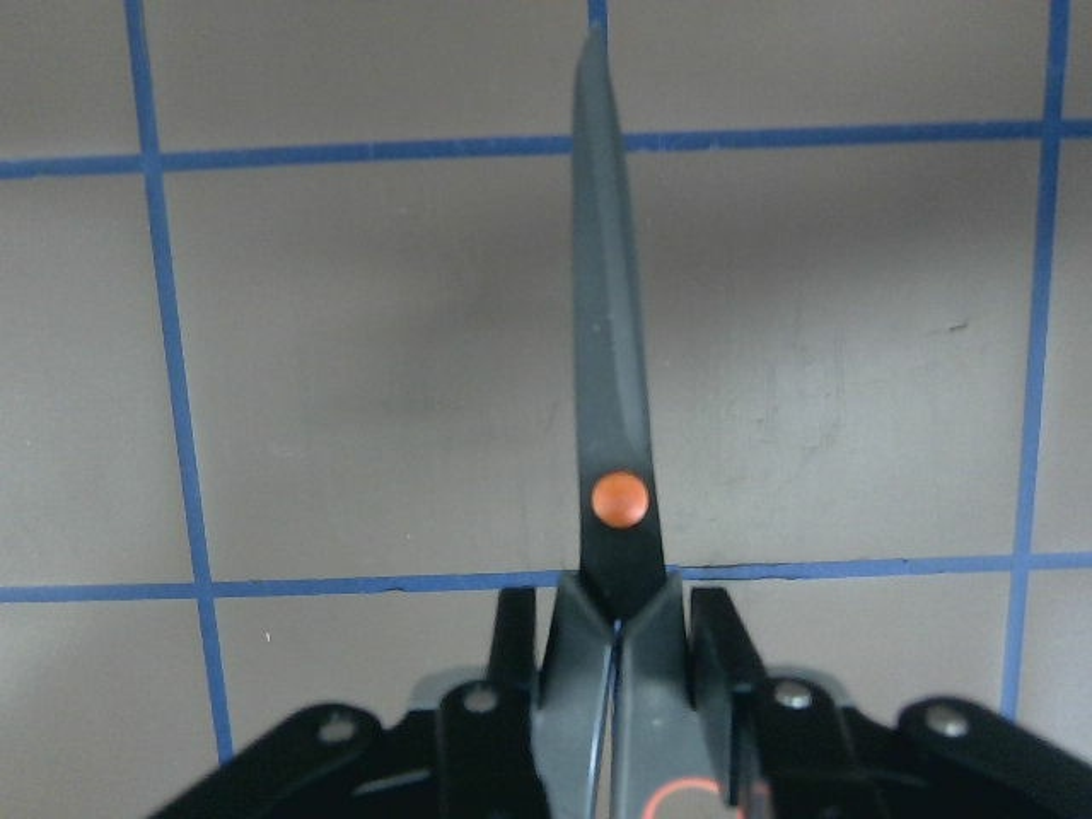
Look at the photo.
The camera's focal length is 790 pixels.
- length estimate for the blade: 10.3 cm
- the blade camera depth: 13.8 cm
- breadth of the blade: 1.2 cm
